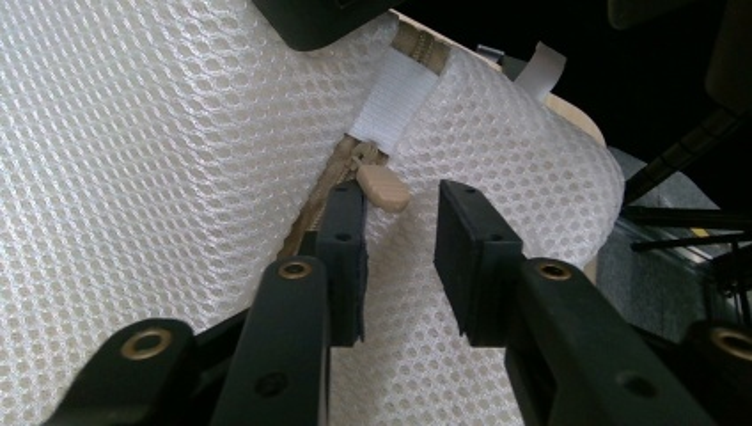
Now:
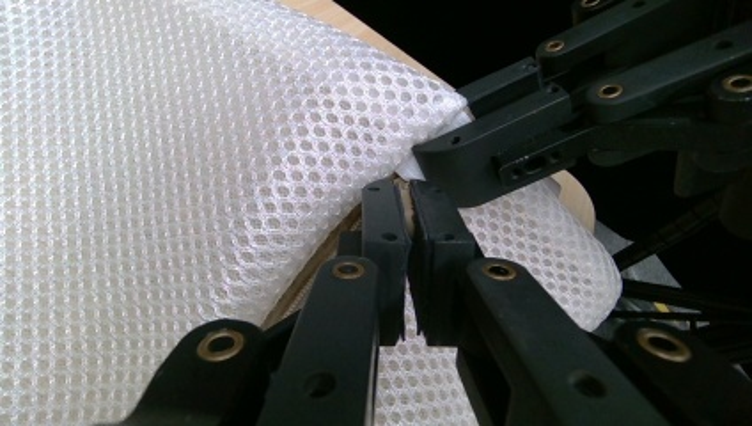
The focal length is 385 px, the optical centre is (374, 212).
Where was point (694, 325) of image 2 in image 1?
[736, 246]
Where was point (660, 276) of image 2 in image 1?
[696, 199]
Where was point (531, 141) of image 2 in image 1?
moved
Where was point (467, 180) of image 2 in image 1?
moved
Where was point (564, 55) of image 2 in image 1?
out of view
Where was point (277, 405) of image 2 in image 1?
on the gripper
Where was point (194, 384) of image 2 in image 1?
on the gripper
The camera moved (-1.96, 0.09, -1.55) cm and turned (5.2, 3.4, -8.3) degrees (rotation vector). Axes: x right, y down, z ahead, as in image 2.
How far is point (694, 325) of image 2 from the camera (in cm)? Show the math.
In image 1: (736, 246)
Lens distortion: small
Corrected for the turn = (736, 246) rotated by (-5.2, -3.4, 8.3) degrees = (690, 328)
Disparity in x = 690 - 694 = -4 px, too small to triangulate
Depth ~ 97.3 cm
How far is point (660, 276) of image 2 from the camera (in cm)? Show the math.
In image 1: (696, 199)
Lens distortion: small
Corrected for the turn = (696, 199) rotated by (-5.2, -3.4, 8.3) degrees = (657, 277)
Disparity in x = 657 - 660 = -3 px, too small to triangulate
Depth ~ 111.3 cm
